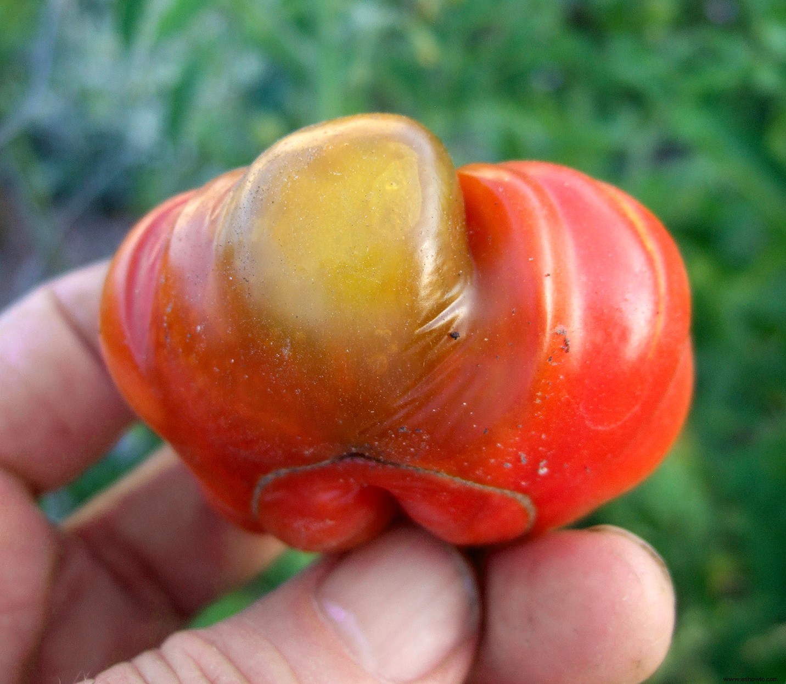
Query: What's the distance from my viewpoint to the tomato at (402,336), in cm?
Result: Around 10.7 centimetres
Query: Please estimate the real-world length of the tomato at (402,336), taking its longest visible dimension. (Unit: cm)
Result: Around 6.1 centimetres
